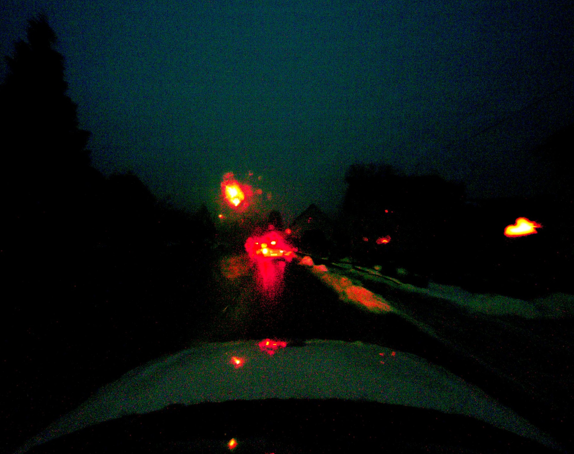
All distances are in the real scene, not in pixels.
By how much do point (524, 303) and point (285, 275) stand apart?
774cm

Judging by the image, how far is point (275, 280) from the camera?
32.6 feet

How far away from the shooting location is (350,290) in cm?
678

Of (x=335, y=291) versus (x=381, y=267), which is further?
(x=381, y=267)

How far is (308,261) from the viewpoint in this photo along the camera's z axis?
55.5ft

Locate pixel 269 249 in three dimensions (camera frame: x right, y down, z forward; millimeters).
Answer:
(-1322, 1726, 20046)

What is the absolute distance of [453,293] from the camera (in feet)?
25.2

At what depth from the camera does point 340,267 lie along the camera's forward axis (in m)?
14.7

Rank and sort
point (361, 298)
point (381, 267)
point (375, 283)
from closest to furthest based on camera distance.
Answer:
1. point (361, 298)
2. point (375, 283)
3. point (381, 267)

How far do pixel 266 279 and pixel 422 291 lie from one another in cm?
533

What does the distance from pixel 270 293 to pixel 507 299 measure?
18.2 feet

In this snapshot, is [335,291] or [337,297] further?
[335,291]

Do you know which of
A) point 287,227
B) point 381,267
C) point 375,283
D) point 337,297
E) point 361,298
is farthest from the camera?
point 287,227

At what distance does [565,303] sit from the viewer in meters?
5.19

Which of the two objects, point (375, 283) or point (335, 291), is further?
point (375, 283)

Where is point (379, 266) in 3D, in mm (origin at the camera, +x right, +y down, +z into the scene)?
(4093, 1705, 11623)

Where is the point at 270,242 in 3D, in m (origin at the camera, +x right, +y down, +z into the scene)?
(-1.25, 1.20, 20.46)

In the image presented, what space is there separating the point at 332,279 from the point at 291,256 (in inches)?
586

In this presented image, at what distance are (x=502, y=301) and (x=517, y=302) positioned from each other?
243 mm

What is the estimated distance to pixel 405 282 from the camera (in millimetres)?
8615

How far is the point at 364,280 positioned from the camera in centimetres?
996

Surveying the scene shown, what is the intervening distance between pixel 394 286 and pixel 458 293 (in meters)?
1.69

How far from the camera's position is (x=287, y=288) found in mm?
8244
